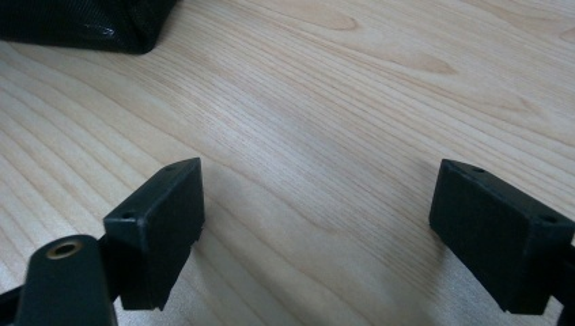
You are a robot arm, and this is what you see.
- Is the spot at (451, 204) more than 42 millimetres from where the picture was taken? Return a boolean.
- true
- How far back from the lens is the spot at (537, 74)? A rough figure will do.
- about 132 millimetres
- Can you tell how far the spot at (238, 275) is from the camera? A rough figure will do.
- about 93 millimetres
